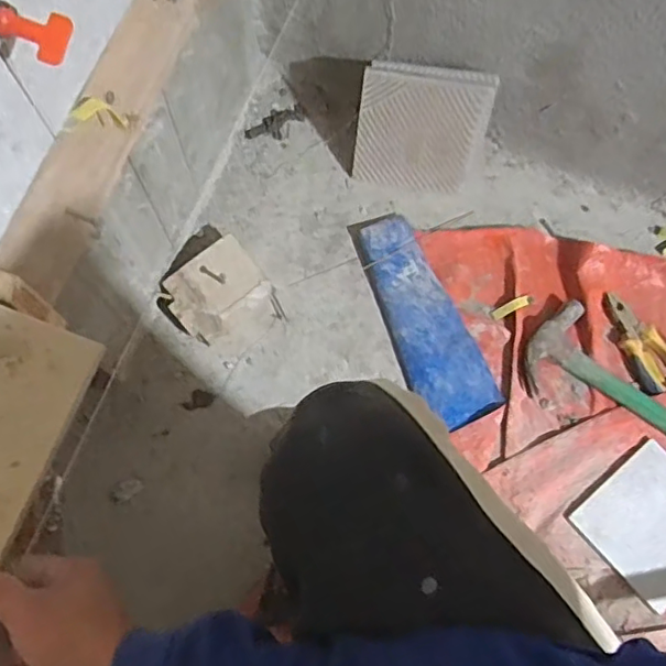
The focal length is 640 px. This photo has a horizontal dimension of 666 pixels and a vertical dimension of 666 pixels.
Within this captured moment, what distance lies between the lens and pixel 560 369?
0.80 meters

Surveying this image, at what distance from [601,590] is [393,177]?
572 millimetres

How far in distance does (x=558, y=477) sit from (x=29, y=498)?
0.60 metres

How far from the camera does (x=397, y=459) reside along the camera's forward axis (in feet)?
1.01

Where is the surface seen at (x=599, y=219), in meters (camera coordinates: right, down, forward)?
(0.359, -0.149, 0.884)

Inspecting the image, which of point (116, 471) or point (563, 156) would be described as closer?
point (116, 471)

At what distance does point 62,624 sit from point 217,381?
0.49 metres

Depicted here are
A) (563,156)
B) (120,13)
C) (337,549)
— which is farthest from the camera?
(563,156)

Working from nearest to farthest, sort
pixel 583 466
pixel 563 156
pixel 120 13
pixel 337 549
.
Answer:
1. pixel 337 549
2. pixel 120 13
3. pixel 583 466
4. pixel 563 156

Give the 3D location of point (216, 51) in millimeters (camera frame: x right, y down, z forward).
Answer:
(-131, -311, 743)

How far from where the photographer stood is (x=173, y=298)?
79.6 centimetres

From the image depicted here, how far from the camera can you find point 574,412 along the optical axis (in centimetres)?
79.5

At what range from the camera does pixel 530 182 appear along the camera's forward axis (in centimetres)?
88.3

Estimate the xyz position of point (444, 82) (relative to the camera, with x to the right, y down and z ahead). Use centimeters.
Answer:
(12.8, -28.6, 76.8)

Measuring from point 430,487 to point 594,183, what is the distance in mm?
692

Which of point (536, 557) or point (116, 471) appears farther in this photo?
point (116, 471)

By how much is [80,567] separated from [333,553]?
0.558 ft

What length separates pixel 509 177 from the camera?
88.3cm

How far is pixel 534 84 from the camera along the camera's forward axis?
0.77m

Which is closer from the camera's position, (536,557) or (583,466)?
(536,557)

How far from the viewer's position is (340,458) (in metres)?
0.31

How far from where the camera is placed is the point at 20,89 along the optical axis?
0.41 meters

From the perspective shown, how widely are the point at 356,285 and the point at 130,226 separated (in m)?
0.30
